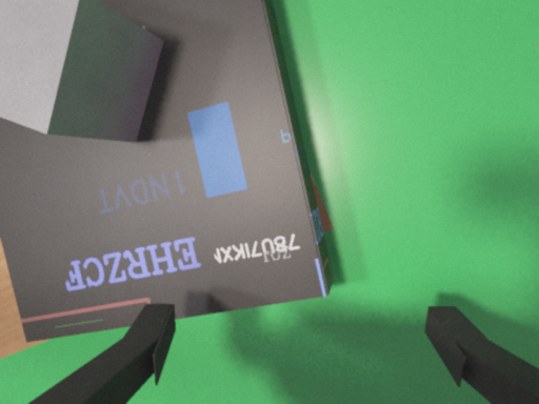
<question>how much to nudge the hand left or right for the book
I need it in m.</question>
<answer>Around 0.052 m left.</answer>
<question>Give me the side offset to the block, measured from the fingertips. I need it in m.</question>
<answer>I'd say 0.072 m left.</answer>
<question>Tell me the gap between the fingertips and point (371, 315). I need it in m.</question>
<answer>0.046 m from the fingertips.</answer>
